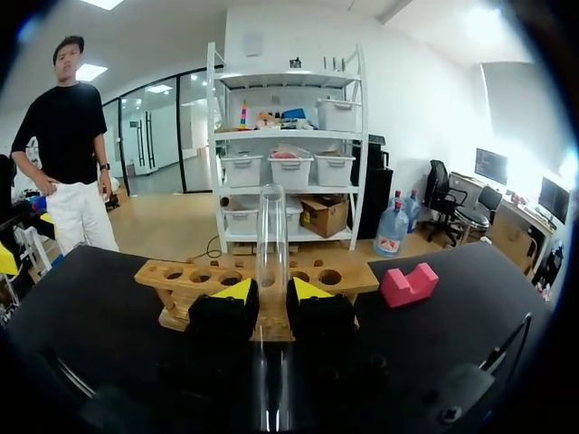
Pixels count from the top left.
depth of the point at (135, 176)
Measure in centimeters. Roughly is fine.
Around 335 cm.
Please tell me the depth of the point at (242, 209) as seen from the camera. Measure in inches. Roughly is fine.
Around 60 in.
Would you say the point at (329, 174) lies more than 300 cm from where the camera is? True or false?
False.
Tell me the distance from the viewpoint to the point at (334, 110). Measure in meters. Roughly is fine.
Around 1.18 m.
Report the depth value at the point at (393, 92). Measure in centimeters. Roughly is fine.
Around 144 cm.
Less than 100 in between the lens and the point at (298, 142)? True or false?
True.
